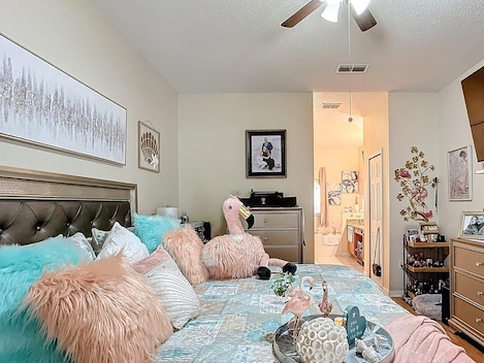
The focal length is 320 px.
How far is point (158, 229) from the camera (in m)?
2.16
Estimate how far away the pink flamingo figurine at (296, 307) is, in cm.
129.4
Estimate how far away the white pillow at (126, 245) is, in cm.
173.3
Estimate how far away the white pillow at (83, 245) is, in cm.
148.3
